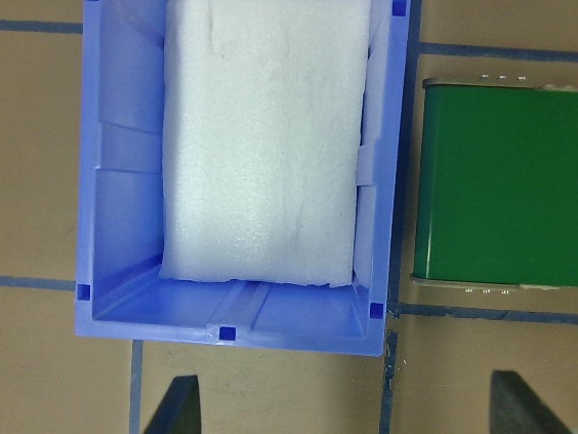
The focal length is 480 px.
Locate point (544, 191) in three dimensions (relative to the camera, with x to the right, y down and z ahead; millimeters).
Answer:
(193, -19, 352)

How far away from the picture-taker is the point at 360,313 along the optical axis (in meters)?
0.334

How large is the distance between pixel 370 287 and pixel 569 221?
17.3 cm

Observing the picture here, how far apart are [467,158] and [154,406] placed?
0.362 metres

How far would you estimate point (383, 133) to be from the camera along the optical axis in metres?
0.293

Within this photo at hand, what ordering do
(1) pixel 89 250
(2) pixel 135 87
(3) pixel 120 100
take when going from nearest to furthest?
(1) pixel 89 250 → (3) pixel 120 100 → (2) pixel 135 87

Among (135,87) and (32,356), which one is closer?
(135,87)

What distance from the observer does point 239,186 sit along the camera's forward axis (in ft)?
1.325

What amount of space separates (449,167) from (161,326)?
23.5cm

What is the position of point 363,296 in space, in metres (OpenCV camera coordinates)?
(0.051, 0.054, 0.325)

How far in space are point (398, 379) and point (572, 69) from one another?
1.055 feet

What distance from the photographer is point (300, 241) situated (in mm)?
404

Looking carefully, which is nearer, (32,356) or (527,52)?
(527,52)

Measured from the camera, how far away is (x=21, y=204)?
45.1cm

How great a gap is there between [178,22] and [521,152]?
11.55 inches

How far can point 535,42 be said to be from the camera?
1.356 ft

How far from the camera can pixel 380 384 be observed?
444 mm

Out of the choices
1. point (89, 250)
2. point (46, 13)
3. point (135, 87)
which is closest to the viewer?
point (89, 250)

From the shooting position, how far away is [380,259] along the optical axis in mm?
299

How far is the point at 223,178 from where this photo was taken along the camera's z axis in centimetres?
40.4

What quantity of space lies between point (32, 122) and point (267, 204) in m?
0.235

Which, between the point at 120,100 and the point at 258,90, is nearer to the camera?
the point at 120,100

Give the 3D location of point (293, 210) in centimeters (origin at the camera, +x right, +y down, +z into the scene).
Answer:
(0.4, -0.5, 40.3)
